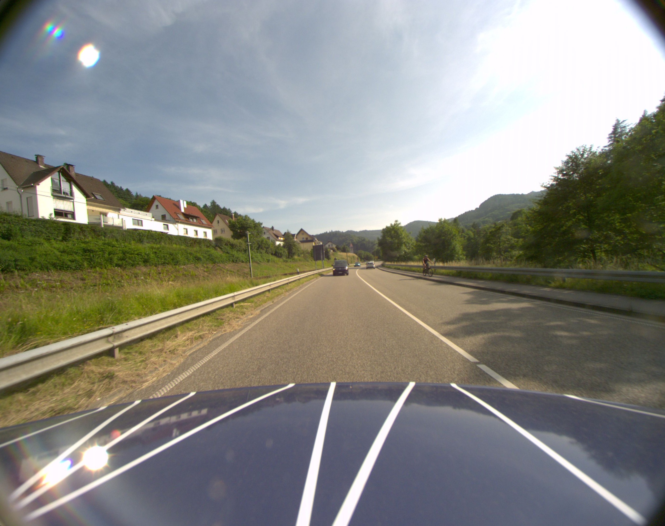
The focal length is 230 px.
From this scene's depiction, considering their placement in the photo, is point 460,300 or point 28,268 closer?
point 460,300

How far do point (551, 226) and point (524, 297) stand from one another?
18.4 m

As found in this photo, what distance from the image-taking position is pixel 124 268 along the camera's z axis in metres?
23.6

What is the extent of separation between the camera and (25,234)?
64.3 ft

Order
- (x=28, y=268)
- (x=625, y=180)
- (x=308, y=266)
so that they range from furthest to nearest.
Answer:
(x=308, y=266) > (x=28, y=268) > (x=625, y=180)

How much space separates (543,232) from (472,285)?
1254 cm

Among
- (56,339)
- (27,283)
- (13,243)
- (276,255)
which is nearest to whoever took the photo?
(56,339)

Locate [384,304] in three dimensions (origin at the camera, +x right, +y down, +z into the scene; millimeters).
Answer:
(1956, 1494, 8986)

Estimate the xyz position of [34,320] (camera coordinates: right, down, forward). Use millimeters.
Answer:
(-5642, 1030, 4405)

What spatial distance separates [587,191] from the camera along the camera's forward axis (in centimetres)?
1932

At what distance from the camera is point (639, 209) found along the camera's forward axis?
43.4ft

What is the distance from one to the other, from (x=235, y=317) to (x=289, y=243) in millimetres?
57793

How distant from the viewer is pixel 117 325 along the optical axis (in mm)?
5117

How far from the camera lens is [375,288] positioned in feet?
46.9

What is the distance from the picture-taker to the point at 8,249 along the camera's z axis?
1761cm

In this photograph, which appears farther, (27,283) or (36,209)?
(36,209)

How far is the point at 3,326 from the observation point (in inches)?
155

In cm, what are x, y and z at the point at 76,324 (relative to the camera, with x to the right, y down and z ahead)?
(-529, 120, 481)

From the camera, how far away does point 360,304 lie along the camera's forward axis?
916cm

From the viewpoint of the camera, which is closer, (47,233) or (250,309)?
(250,309)

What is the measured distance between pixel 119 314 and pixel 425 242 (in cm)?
7404

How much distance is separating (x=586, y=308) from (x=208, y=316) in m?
10.4

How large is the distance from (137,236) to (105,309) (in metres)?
29.9
